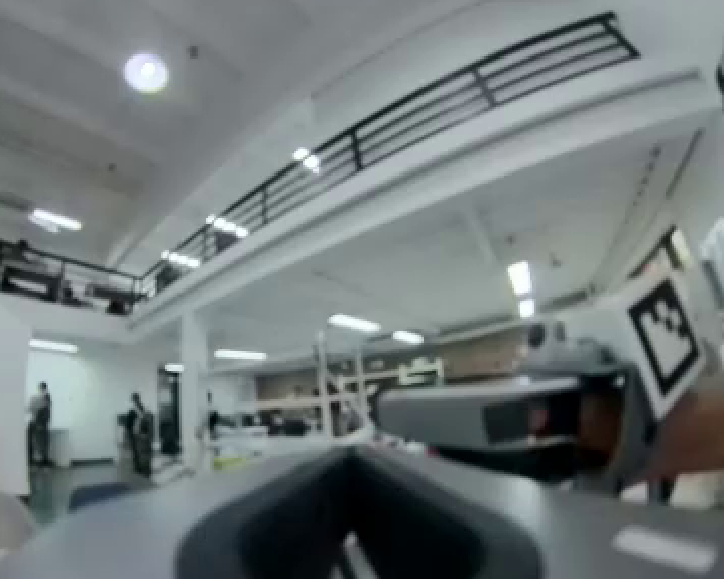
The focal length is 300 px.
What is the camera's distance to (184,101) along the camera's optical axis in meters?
4.306

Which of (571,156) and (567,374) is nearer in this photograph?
(567,374)

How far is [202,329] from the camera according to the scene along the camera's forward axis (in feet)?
11.860

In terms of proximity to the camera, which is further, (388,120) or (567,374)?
(388,120)

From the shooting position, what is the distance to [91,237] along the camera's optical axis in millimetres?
6126

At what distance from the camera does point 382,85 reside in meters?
3.186

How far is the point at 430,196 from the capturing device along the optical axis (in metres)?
2.182

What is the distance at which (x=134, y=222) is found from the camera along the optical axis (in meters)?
5.683

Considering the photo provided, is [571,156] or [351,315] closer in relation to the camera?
[571,156]

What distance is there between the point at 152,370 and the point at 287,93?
238.25 inches

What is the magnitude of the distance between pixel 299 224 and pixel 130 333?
435.8cm

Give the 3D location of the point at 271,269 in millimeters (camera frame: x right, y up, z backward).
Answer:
(-909, 205, -2964)

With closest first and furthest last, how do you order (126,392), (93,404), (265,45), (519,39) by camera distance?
(519,39)
(265,45)
(93,404)
(126,392)

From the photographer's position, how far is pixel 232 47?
364.2 cm

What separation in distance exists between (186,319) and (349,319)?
229.4cm

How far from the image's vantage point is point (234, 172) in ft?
18.261

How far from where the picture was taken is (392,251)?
131.48 inches

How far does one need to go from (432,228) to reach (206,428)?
3.455 m

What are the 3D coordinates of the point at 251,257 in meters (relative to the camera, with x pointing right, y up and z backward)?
(-1.186, 0.351, -3.124)

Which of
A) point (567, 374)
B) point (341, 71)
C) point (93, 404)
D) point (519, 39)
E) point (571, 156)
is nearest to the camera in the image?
point (567, 374)

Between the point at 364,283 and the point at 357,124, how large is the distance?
2.041 meters

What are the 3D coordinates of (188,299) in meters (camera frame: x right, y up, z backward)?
(-2.312, -0.129, -3.701)

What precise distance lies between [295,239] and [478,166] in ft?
5.679
